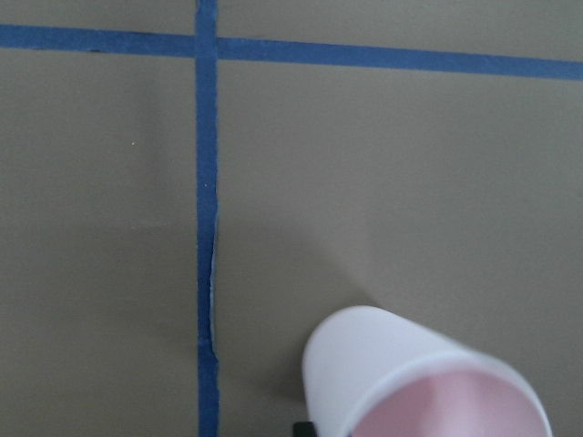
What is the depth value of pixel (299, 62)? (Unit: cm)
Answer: 20.5 cm
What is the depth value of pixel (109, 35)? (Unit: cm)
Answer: 18.9 cm
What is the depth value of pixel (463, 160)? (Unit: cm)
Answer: 22.2 cm
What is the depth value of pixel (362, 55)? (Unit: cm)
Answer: 21.0 cm
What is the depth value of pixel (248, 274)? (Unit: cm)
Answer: 20.6 cm
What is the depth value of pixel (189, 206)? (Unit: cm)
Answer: 19.9 cm
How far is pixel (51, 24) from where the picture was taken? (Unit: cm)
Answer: 18.5 cm
